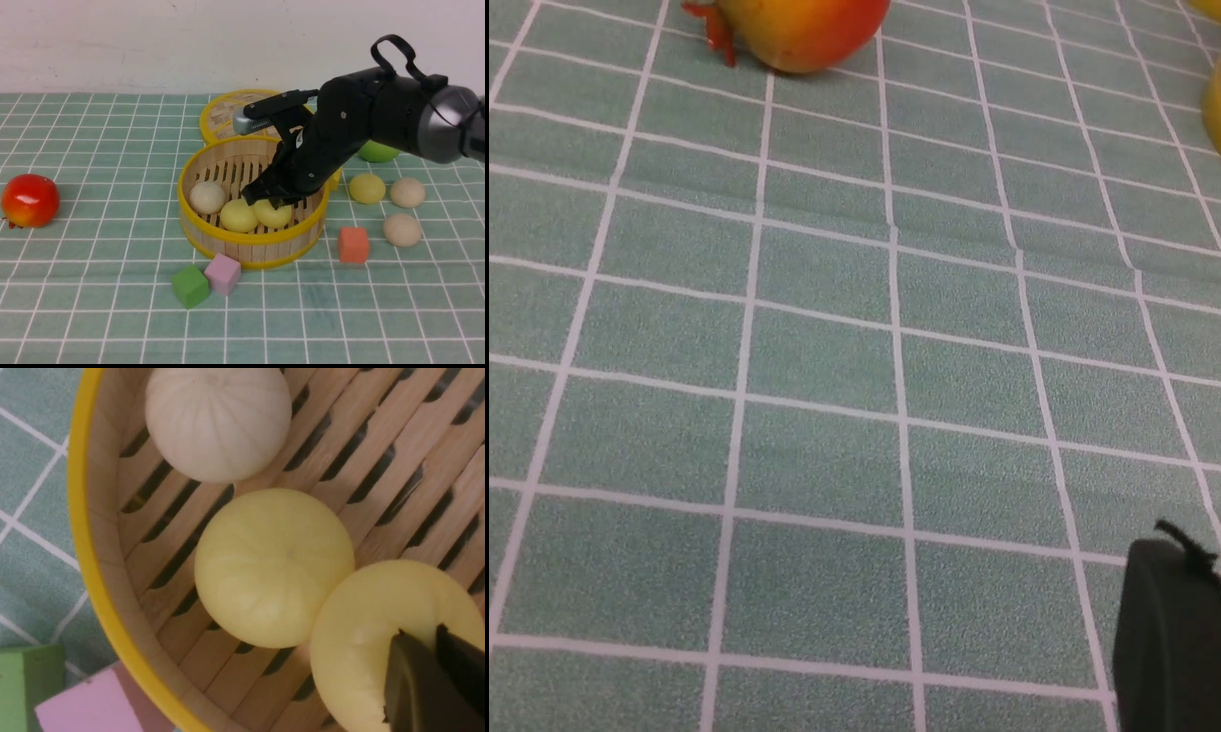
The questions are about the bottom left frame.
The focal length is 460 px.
Out of the point at <34, 708> and the yellow bun at pixel <363, 620>, which one is the farther away? -> the point at <34, 708>
Depth estimate for the point at <417, 709>, please. -> 8.3 cm
How much farther away does the point at <14, 515> sit than the point at <185, 398>? -> 5.8 cm
In terms of depth, which comes first from the camera: the point at <18, 481> or the point at <271, 613>? -> the point at <271, 613>
Distance of the point at <82, 399> from camera < 30 cm? Answer yes or no. -> yes
How far from the point at <185, 398> is the yellow bun at pixel <363, 620>? -> 8.9 cm
Not the pixel distance, the real one: how far is the point at <82, 399> from the point at <271, 613>? -> 9.0 cm
